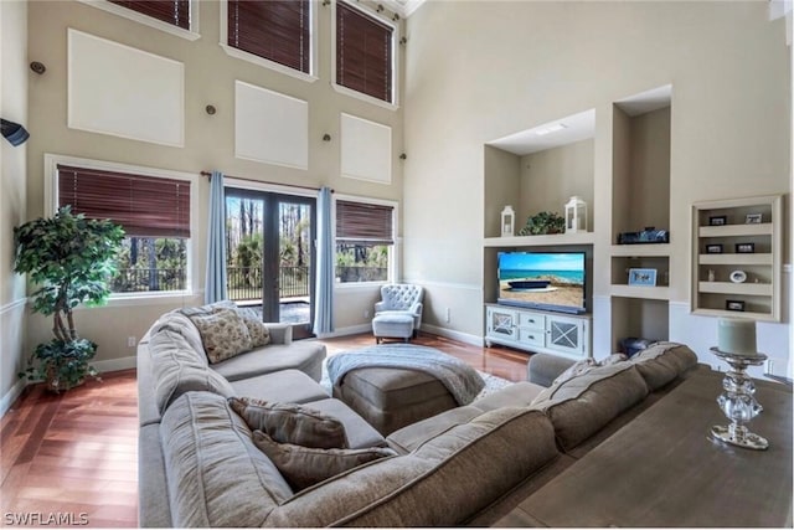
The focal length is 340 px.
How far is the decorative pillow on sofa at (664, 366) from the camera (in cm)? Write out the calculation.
Edges: (641, 376), (689, 347)
Real size ≈ 26.8 cm
Apparent size = √((689 − 641)² + (376 − 347)²) = 56 px
Distance = focal length × real size ÷ apparent size = 340 × 26.8 ÷ 56 = 162.7 cm
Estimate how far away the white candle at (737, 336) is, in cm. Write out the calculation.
Edges: (717, 336), (756, 336)
Real size ≈ 11.9 cm
Apparent size = 756 − 717 = 39 px
Distance = focal length × real size ÷ apparent size = 340 × 11.9 ÷ 39 = 103.7 cm
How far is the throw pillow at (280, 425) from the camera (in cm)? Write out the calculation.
Edges: (232, 410), (344, 427)
Real size ≈ 37.4 cm
Apparent size = √((344 − 232)² + (427 − 410)²) = 113 px
Distance = focal length × real size ÷ apparent size = 340 × 37.4 ÷ 113 = 112.5 cm
